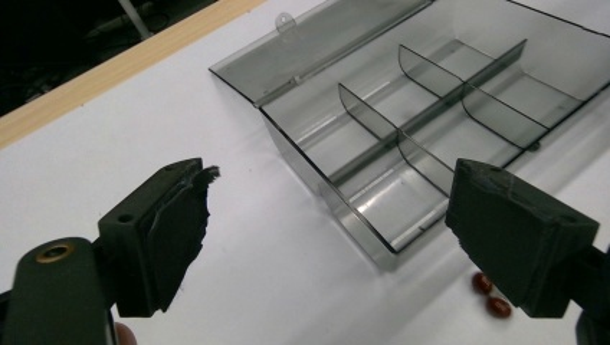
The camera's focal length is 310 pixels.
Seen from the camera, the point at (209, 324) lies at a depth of 0.17m.
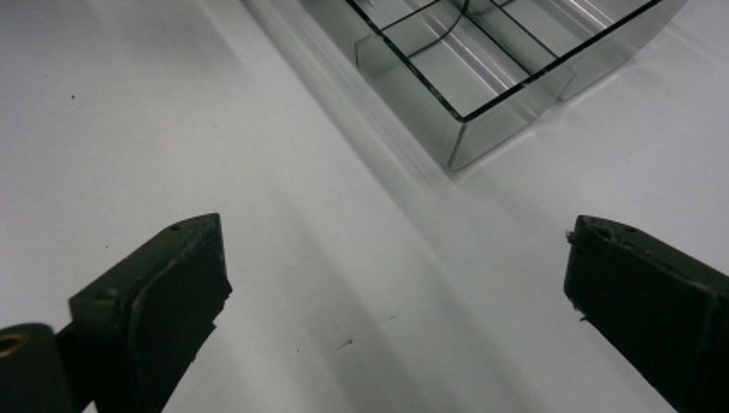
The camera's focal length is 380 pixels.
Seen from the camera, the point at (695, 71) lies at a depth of 0.17m.
